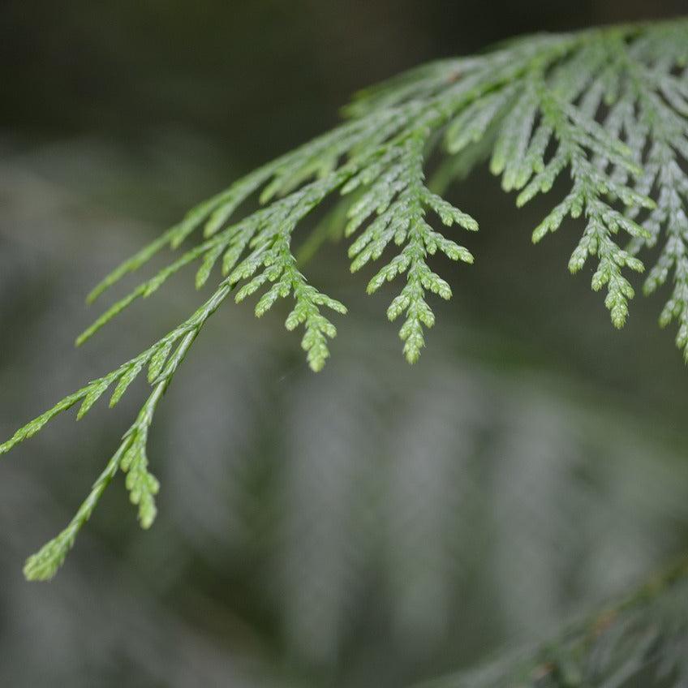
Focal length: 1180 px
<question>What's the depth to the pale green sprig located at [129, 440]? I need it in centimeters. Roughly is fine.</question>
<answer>16</answer>
